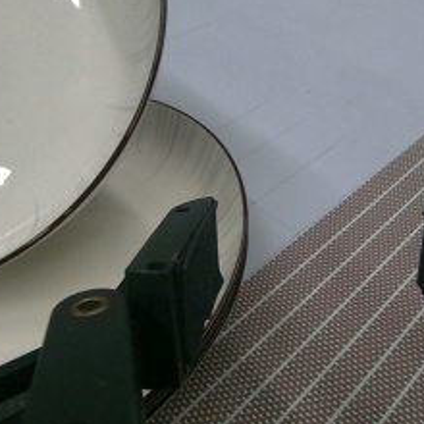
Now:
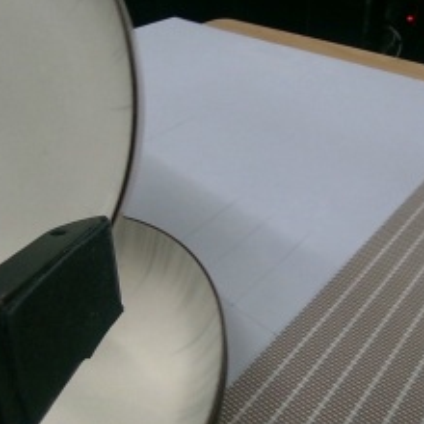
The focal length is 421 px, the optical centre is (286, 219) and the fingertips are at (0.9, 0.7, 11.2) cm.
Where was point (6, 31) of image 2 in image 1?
out of view
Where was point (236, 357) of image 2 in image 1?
[255, 252]
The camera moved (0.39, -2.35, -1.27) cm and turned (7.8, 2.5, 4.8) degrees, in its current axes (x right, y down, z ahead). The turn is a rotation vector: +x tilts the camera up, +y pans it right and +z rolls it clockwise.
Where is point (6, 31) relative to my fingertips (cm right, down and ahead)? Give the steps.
Match in image 1: out of view, so can't triangulate
Depth ~ 17.2 cm
Right of the camera ~ -11.6 cm
Down from the camera ~ -7.8 cm
Offset = (right, down, depth) - fingertips = (-11.6, -7.8, 17.2) - (0.9, 0.7, 11.2) = (-12.5, -8.5, 6.0) cm
Is that point where the fingertips would close? no
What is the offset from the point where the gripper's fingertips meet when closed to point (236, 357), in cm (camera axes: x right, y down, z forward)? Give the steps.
Match in image 1: (255, 252)
Lens distortion: small
With the camera's turn undone = (255, 252) rotated by (-7.8, -2.5, -4.8) degrees = (241, 314)
Parallax in y = 314 - 357 = -43 px
Pixels from centre = 314 - 219 = 95 px
Depth = (focal length * move down - pixels from centre * move ahead) / parallax = (421 * (-2.35) - 95 * (-1.27)) / (-43) = (-989.35 - (-120.65)) / (-43) = -868.7 / (-43) = 20.2 cm
Right of the camera = (x - centre x) * depth / focal length = (236 - 286) * 20.2 / 421 = -2.4 cm
Down from the camera = (y - centre y) * depth / focal length = (357 - 219) * 20.2 / 421 = 6.6 cm
Offset = (right, down, depth) - fingertips = (-2.4, 6.6, 20.2) - (0.9, 0.7, 11.2) = (-3.3, 5.9, 9.0) cm
Is that point where the fingertips would close? no
